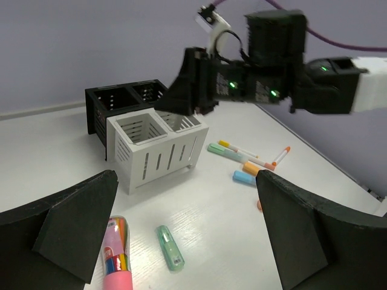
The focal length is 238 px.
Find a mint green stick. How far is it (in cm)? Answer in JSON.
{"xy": [170, 246], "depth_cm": 42.9}
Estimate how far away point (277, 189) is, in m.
0.115
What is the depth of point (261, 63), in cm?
30.1
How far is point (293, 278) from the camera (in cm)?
9.8
